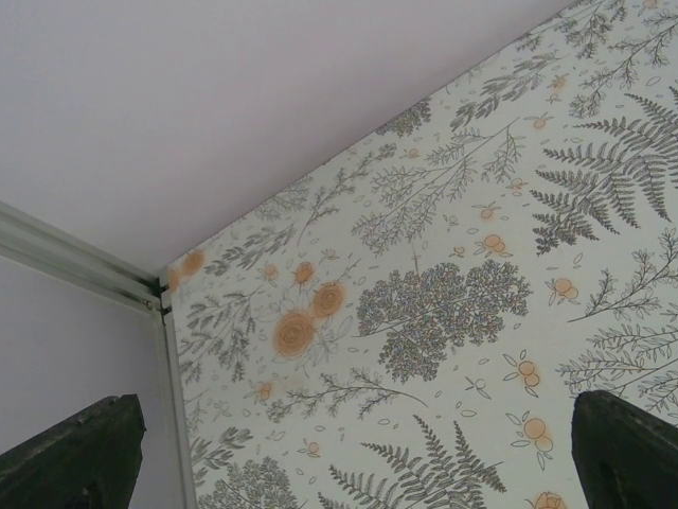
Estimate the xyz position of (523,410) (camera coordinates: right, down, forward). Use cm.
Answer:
(11.6, 9.8, 28.5)

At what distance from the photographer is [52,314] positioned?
0.41 meters

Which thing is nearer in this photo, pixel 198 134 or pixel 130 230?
pixel 198 134

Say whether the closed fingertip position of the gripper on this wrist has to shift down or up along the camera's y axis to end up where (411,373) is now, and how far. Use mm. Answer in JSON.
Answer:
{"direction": "down", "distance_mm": 51}

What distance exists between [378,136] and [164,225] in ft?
0.77

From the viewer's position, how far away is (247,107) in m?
0.40

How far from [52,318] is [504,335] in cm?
37.9

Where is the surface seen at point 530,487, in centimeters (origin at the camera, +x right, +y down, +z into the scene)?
(11.2, 13.7, 26.6)

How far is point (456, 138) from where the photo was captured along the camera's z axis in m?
0.40

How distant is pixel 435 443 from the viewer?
0.985 feet

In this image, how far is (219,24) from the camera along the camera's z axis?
0.34 metres

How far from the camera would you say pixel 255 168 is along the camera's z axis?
17.83 inches

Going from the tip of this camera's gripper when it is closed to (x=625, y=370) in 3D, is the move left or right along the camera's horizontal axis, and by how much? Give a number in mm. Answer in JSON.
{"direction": "right", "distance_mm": 168}

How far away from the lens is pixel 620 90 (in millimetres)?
344

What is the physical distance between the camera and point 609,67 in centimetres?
35.7

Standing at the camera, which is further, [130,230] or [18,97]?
[130,230]

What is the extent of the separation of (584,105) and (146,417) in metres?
0.46

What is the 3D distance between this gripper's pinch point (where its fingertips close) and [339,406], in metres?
0.26

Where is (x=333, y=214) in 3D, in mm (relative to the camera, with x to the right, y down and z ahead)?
(-5, -37, 423)

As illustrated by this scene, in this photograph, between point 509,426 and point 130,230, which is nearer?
point 509,426

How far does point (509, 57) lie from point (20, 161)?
0.42 meters

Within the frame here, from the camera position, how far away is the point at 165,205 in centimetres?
45.6

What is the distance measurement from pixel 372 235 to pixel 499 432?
18.2cm

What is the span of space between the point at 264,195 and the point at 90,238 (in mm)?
177

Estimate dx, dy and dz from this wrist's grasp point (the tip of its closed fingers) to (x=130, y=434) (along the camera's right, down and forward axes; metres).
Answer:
(-0.045, 0.002, -0.003)

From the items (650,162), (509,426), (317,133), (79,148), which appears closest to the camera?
(509,426)

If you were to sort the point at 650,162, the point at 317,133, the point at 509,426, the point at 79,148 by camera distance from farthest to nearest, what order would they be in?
the point at 317,133 > the point at 79,148 > the point at 650,162 > the point at 509,426
